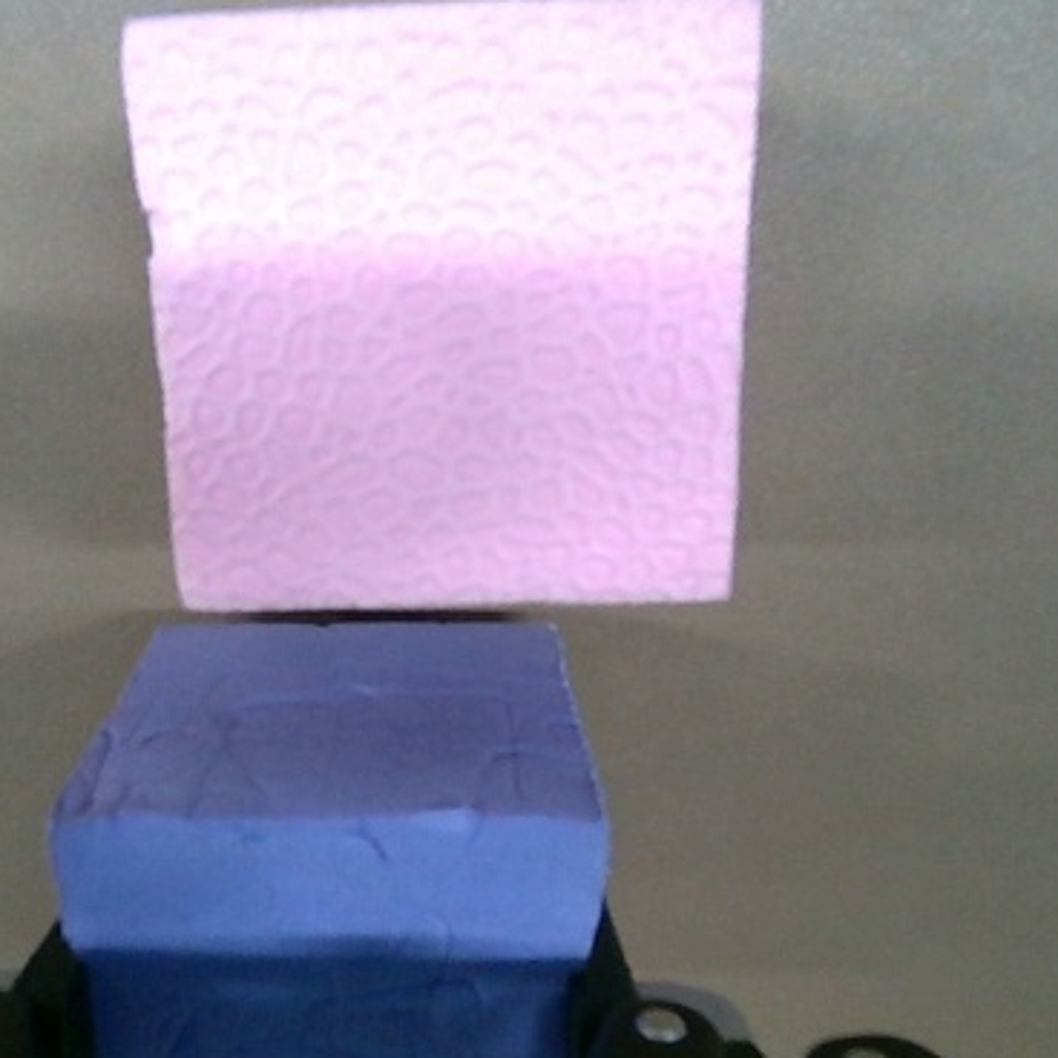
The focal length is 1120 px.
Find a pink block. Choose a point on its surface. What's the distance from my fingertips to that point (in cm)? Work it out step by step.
Where the fingertips would meet: at (344, 954), depth ≈ 16.4 cm
Pink block: at (452, 225), depth ≈ 10.9 cm
Forward = object depth - fingertip depth = 10.9 - 16.4 = -5.5 cm
Right of the fingertips ≈ 1.4 cm
Down from the fingertips ≈ -9.2 cm
Total distance = √(forward² + right² + down²) = √((-5.5)² + 1.4² + (-9.2)²) = 10.8 cm
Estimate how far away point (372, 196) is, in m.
0.108
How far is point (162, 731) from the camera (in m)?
0.136
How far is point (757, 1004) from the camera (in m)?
0.207
